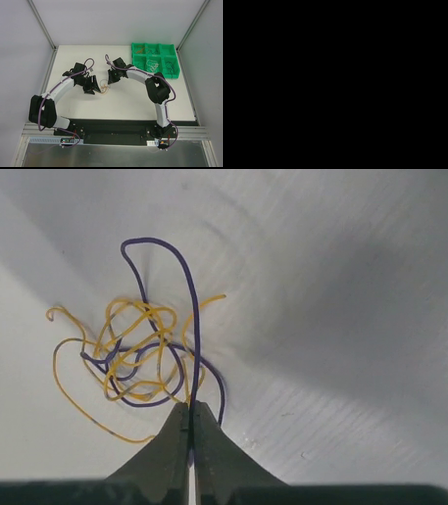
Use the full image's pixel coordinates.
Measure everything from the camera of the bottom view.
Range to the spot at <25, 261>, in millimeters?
It's roughly 220 mm from the lens.

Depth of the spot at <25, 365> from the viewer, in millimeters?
Approximately 249 mm.

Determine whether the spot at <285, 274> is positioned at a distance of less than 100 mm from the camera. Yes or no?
No.

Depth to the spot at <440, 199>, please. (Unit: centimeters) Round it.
Close to 13 cm.

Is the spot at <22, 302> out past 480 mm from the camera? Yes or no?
No.

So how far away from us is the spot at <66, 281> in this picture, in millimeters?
I'd say 211 mm.

